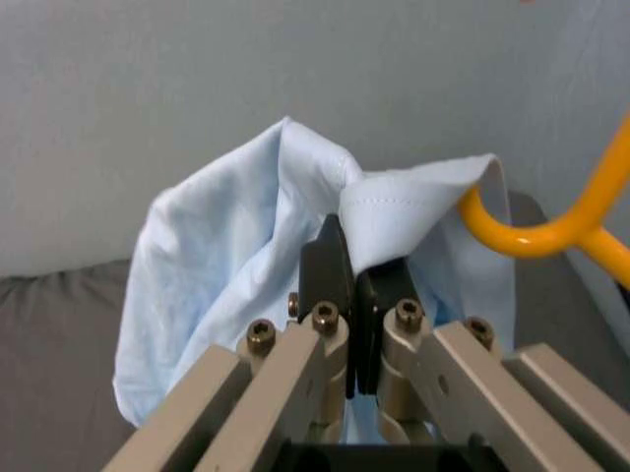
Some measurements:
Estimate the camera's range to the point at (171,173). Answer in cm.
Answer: 55.5 cm
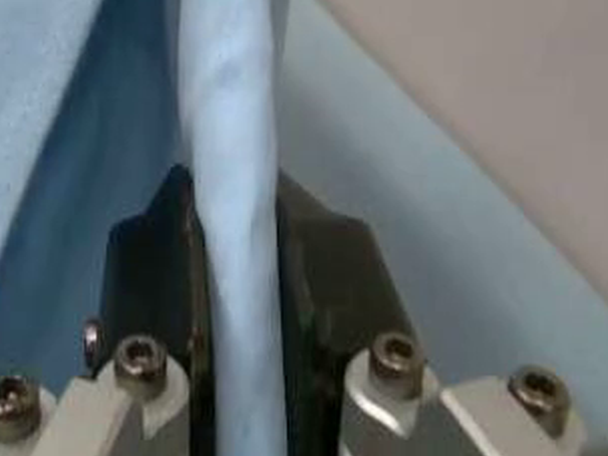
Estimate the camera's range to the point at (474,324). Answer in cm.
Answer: 74.9 cm
